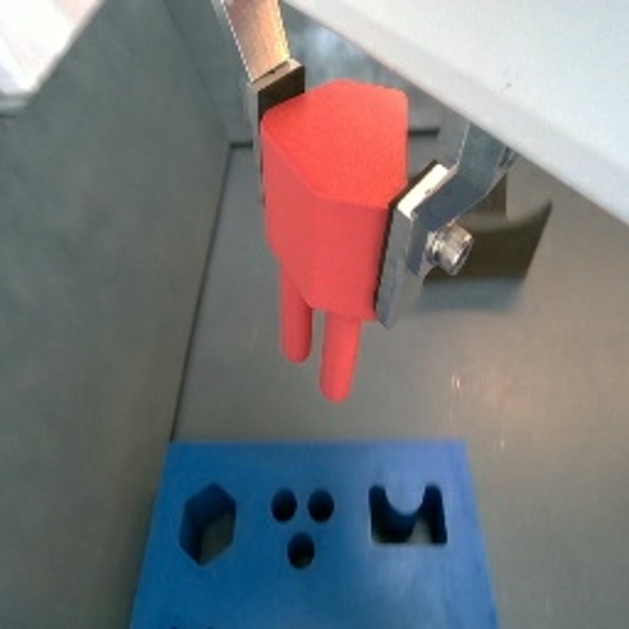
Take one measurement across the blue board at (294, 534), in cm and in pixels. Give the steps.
True size ≈ 22.7 cm
Opposite edges: (151, 534), (480, 534)
Apparent size = 480 − 151 = 329 px
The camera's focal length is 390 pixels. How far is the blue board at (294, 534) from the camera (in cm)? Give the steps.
Depth = focal length × true size / apparent size = 390 × 22.7 / 329 = 26.9 cm
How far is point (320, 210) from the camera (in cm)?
11.8
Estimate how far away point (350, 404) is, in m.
0.365
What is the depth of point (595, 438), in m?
0.332
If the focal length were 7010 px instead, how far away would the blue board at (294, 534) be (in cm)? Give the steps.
Depth = focal length × true size / apparent size = 7010 × 22.7 / 329 = 483.7 cm
